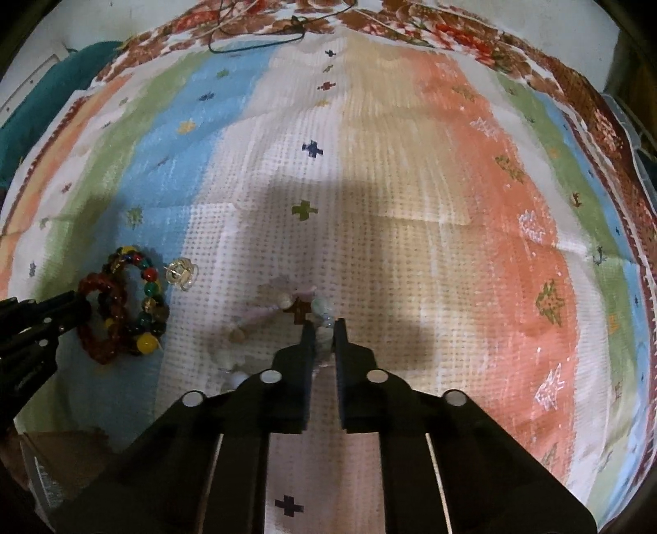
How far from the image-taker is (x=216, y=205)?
0.514ft

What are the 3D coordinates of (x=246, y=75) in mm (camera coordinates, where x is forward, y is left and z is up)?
(234, 101, 239)

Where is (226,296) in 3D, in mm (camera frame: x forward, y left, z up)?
(134, 57, -16)

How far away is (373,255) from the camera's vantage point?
144 millimetres

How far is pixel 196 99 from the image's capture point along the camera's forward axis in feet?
0.718

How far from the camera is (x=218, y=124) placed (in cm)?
19.5

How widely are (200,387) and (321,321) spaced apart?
78 millimetres

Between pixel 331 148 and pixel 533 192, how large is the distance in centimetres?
20.1

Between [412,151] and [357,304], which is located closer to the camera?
[357,304]

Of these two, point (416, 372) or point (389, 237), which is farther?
point (389, 237)

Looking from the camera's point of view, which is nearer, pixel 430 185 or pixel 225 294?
pixel 225 294

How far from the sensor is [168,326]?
0.417 ft

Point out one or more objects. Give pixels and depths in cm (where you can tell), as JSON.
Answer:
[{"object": "pale translucent bead bracelet", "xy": [283, 307]}, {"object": "dark cord", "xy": [254, 41]}, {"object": "striped woven cloth", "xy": [431, 196], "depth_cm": 16.3}]

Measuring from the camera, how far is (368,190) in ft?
0.533

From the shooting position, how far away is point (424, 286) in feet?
0.455

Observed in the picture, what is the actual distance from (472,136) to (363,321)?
0.220 metres

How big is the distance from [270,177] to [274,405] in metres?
0.144

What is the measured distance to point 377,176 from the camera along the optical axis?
16.8cm
